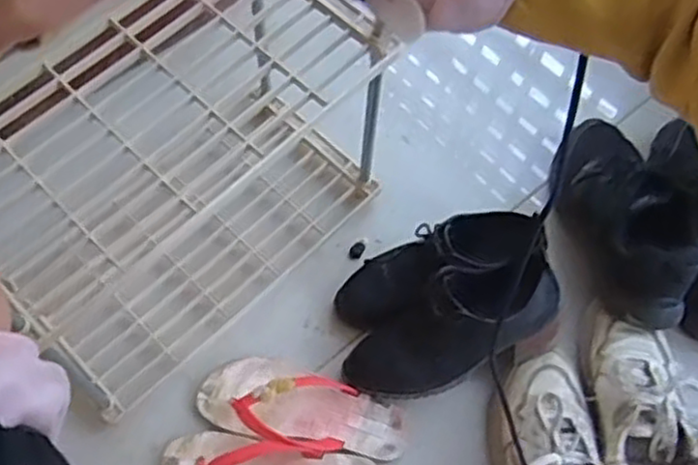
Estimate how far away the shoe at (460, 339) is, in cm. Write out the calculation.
Opposite edges: (351, 386), (547, 264)
True size across the view ≈ 24.5 cm
Size in the image = sqrt((547 - 351)^2 + (386 - 264)^2) = 231 px
Focal length ≈ 730 px
Distance = focal length * true size / size in the image = 730 * 24.5 / 231 = 77.4 cm
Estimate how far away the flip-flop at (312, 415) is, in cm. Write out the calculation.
Opposite edges: (197, 391), (403, 431)
True size across the view ≈ 22.5 cm
Size in the image = sqrt((403 - 197)^2 + (431 - 391)^2) = 210 px
Distance = focal length * true size / size in the image = 730 * 22.5 / 210 = 78.2 cm
